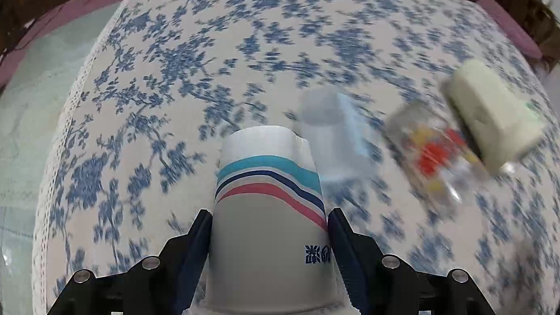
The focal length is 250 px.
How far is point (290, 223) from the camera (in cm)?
9.9
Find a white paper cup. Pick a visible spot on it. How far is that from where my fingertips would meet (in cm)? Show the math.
Where the fingertips would meet: at (271, 216), depth: about 13.1 cm
White paper cup: at (270, 260), depth: about 8.8 cm
Ahead = object depth - fingertip depth = 8.8 - 13.1 = -4.3 cm
Right of the fingertips: about 0.0 cm
Down from the fingertips: about 0.7 cm
Distance = sqrt(ahead^2 + right^2 + down^2) = sqrt((-4.3)^2 + 0.0^2 + 0.7^2) = 4.4 cm
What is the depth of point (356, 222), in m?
0.208
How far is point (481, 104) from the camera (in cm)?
20.3
